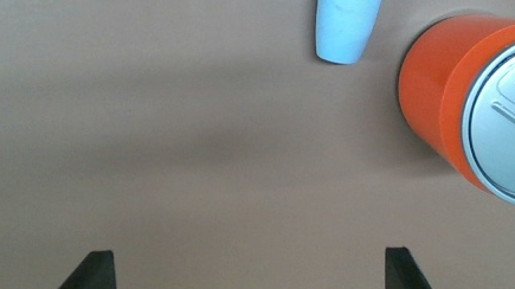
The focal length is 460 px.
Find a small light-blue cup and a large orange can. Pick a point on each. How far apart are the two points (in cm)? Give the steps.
Small light-blue cup: pixel (348, 15), depth: about 53.1 cm
Large orange can: pixel (490, 110), depth: about 40.8 cm
Gap in the image plane: about 15.1 cm
Depth gap = 53.1 - 40.8 = 12.3 cm
Total distance = sqrt(gap in the image plane^2 + depth gap^2) = sqrt(15.1^2 + 12.3^2) = 19.5 cm
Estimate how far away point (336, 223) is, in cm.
64.8
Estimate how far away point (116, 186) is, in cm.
63.9
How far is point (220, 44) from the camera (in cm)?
60.1
